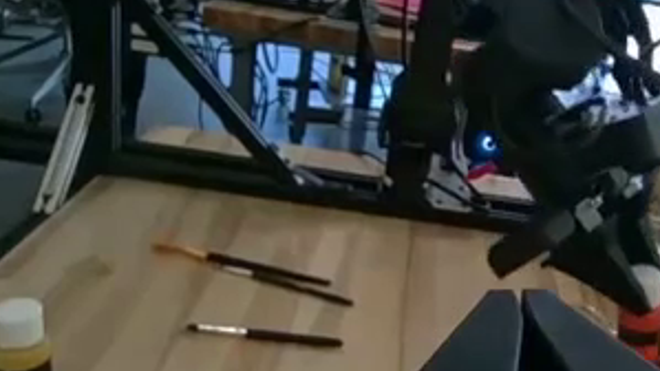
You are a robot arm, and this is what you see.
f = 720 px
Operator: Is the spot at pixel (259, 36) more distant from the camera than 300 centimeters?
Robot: Nope
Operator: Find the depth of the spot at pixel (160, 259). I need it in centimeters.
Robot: Close to 73.6 centimeters.
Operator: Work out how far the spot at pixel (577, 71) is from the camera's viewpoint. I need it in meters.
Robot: Depth: 0.416 meters.
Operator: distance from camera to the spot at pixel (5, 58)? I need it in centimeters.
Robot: 364.3 centimeters.
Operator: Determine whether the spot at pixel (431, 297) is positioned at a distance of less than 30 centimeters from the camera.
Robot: Nope
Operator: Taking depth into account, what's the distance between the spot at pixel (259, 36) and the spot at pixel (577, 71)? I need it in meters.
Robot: My estimate is 1.510 meters.
